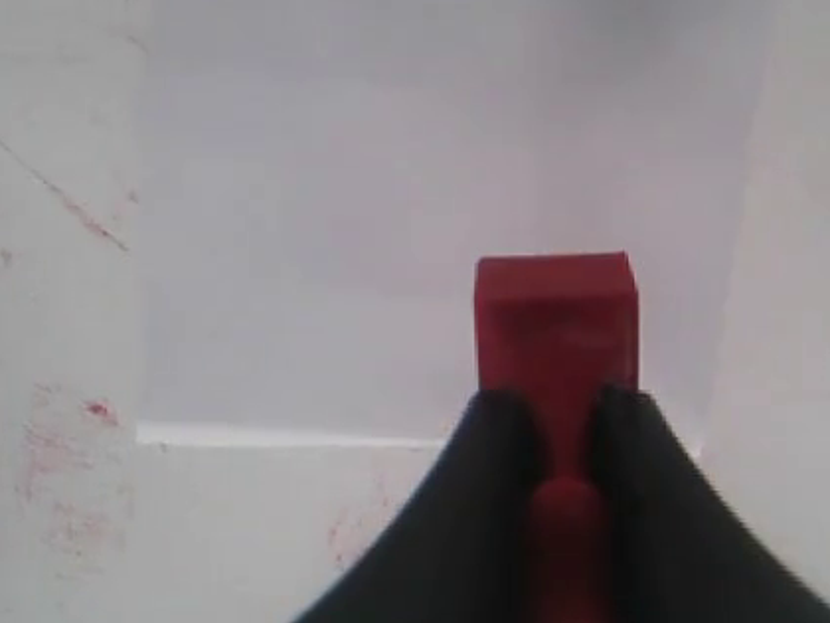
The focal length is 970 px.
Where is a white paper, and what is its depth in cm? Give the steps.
Pixel: (459, 8)
Opposite edges: (143, 104), (753, 104)
Size in the image = 753 - 143 = 610 px
True size ≈ 10.1 cm
Distance from the camera = focal length · true size / size in the image = 970 · 10.1 / 610 = 16.1 cm
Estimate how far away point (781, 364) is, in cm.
18.0
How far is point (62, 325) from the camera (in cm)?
17.1
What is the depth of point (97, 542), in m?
0.184
